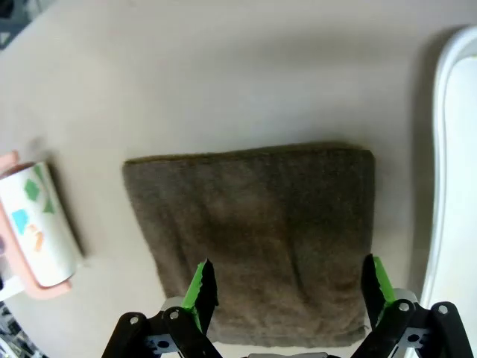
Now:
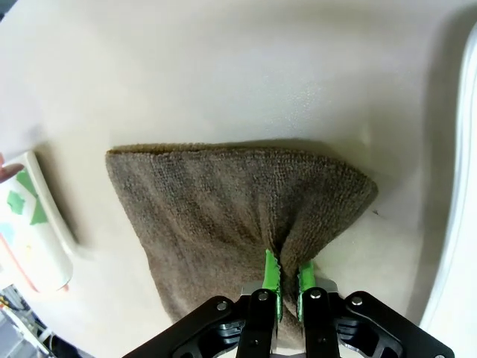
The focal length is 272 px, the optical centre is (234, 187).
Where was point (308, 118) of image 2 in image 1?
[311, 128]
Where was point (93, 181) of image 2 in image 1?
[105, 189]
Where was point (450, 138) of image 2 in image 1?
[430, 141]
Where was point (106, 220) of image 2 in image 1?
[115, 228]
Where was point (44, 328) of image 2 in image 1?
[32, 354]
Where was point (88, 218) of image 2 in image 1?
[95, 227]
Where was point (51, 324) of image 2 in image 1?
[41, 344]
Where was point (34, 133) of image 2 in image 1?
[45, 142]
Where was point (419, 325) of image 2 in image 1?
hidden
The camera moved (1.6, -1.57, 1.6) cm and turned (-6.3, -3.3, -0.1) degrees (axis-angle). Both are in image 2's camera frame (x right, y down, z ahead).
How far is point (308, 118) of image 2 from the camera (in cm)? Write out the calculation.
In image 1: (311, 128)
Lens distortion: small
Corrected for the turn = (311, 128) rotated by (6.3, 3.3, 0.1) degrees = (331, 95)
Shift in x = 331 - 308 = 23 px
Pixels from centre = 331 - 234 = 97 px
Depth = (focal length * move right - pixels from centre * move ahead) / shift = (272 * 1.6 - 97 * 1.6) / 23 = (435.2 - 155.2) / 23 = 280 / 23 = 12.2 cm
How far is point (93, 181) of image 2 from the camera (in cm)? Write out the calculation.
In image 1: (105, 189)
Lens distortion: too large to triangulate
Estimated depth: about 18.3 cm
